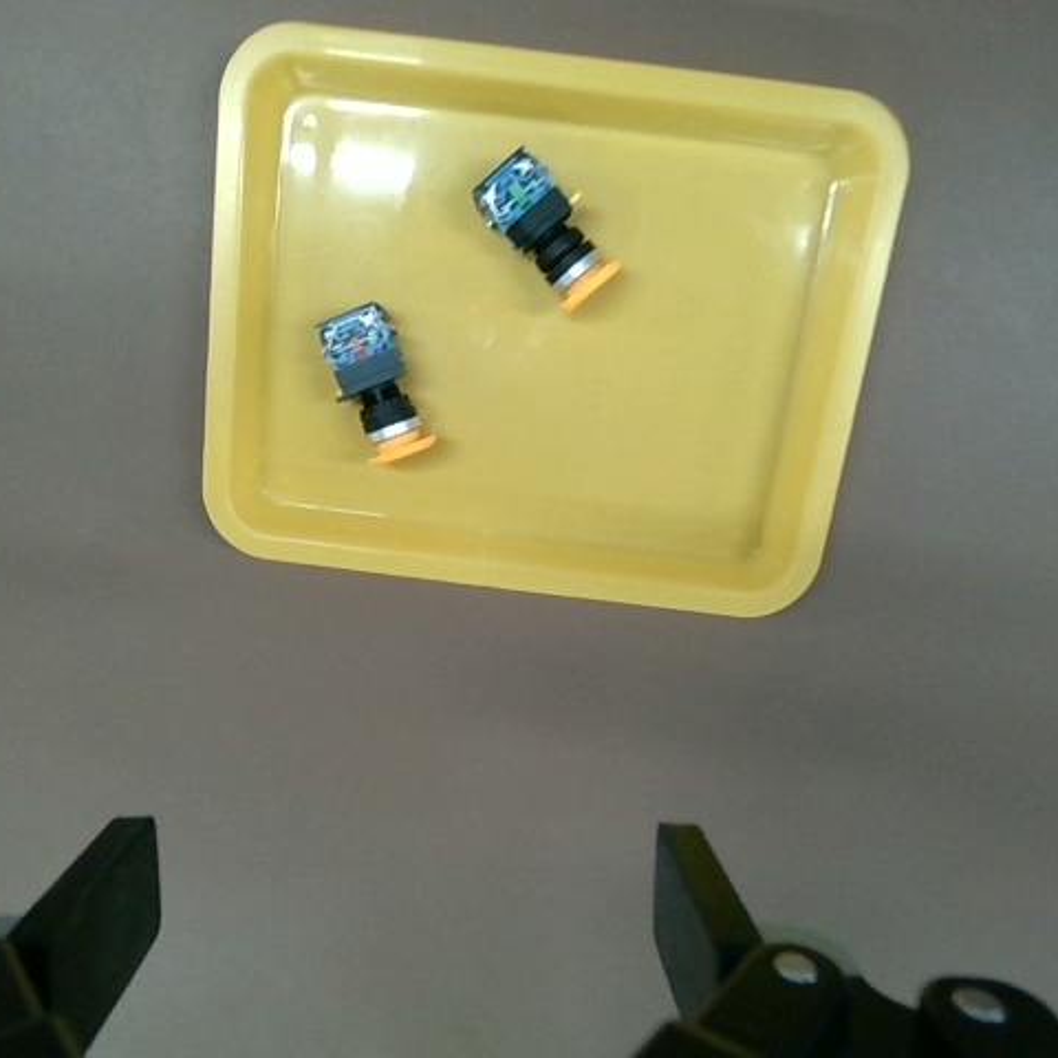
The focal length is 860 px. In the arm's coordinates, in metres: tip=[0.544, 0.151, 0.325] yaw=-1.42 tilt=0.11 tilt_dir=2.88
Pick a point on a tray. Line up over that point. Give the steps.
Tray: pixel (644, 446)
Spot straight below the gripper: (471, 512)
Gap right in the picture ≈ 0.096 m
Gap up in the picture ≈ 0.037 m
Picture right, in the arm's axes = (cos(yaw), sin(yaw)) = (cos(-1.42), sin(-1.42)) = (0.150, -0.989)
Picture up, in the arm's axes = (-sin(yaw), cos(yaw)) = (0.989, 0.150)
Move = gap right * picture right + gap up * picture up = 0.096 * (0.150, -0.989) + 0.037 * (0.989, 0.150) = (0.051, -0.089) m
New position = tip + move = (0.544, 0.151) + (0.051, -0.089) = (0.595, 0.062) m
Length of the move = sqrt(0.051^2 + (-0.089)^2) = 0.103 m
Lined up before the move (within 0.02 m)? 0.103 >= 0.02, so no
